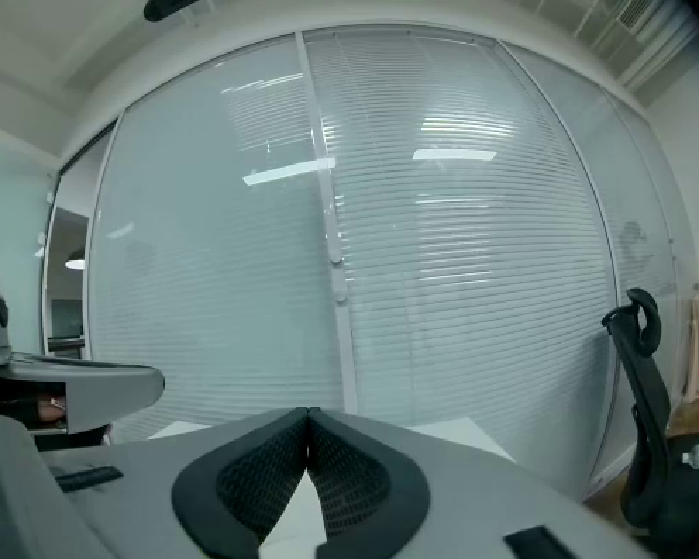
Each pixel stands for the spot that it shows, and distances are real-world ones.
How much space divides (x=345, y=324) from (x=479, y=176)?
579 mm

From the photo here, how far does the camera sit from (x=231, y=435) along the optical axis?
65mm

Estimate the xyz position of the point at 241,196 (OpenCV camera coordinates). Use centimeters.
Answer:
(-30.7, -25.2, 55.4)

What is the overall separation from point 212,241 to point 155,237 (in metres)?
0.25

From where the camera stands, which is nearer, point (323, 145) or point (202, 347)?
point (202, 347)

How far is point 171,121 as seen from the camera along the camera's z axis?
1.970ft

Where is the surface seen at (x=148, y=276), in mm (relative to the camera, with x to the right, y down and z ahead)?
(-660, -24, 516)

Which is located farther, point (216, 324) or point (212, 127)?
point (212, 127)

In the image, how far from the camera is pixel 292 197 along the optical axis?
55.4 cm

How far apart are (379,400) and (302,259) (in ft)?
1.36

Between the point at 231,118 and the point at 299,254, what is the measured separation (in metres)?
0.59

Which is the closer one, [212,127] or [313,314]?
[313,314]

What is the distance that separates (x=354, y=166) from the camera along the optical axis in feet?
1.86

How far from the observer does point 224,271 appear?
0.53m

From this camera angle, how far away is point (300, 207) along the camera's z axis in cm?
55.0

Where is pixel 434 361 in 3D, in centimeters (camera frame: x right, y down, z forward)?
(22.2, 20.3, 51.0)

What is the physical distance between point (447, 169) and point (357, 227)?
1.064 feet

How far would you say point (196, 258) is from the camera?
0.53 m

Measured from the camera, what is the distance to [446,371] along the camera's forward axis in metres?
0.51

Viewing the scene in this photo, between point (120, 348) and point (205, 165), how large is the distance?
74.3cm

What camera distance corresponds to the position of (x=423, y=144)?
58.2cm
